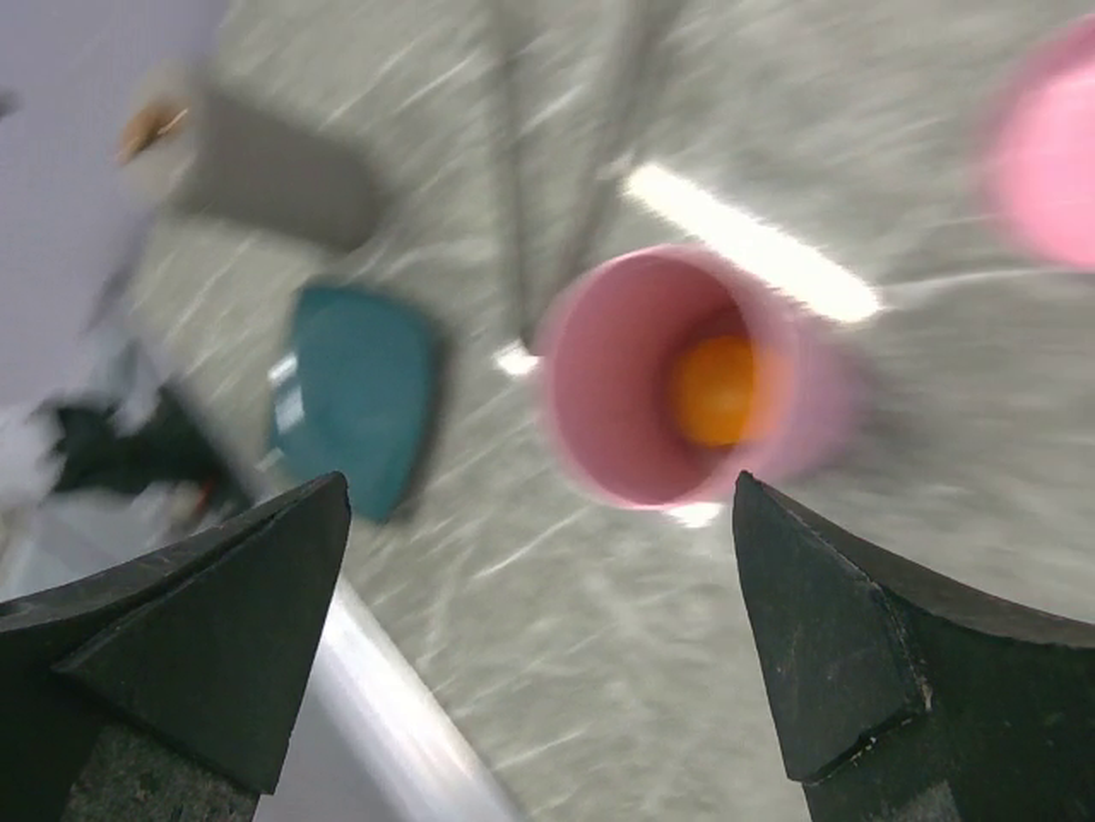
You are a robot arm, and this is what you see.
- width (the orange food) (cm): 5
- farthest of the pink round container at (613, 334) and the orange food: orange food
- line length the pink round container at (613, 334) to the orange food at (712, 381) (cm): 8
